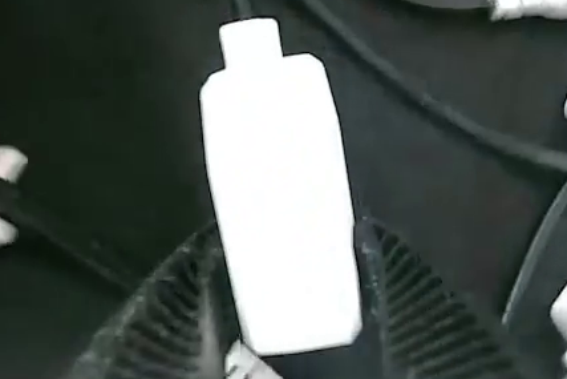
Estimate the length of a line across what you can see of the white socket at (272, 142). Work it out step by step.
Real size ≈ 6.3 cm
Endpoints: (253, 18), (304, 351)
Size in pixels = √((304 − 253)² + (351 − 18)²) = 337 px
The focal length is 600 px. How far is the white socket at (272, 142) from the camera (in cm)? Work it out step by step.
Depth = focal length × real size ÷ size in pixels = 600 × 6.3 ÷ 337 = 11.2 cm
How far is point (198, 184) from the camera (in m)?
0.148
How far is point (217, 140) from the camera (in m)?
0.107
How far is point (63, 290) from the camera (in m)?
0.136
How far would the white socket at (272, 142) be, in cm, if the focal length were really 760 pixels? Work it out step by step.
Depth = focal length × real size ÷ size in pixels = 760 × 6.3 ÷ 337 = 14.2 cm
